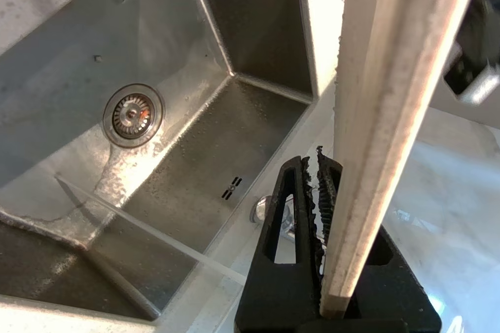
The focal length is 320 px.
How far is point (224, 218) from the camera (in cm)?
57.0
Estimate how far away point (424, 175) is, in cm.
65.5
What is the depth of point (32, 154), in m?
0.437
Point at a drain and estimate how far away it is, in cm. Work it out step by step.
Position in the image: (133, 112)
Opposite edges: (126, 147), (139, 84)
Span in pixels = √((139 − 126)² + (147 − 84)²) = 64 px
Real span ≈ 11.3 cm
Depth = focal length × real span ÷ span in pixels = 320 × 11.3 ÷ 64 = 56.5 cm
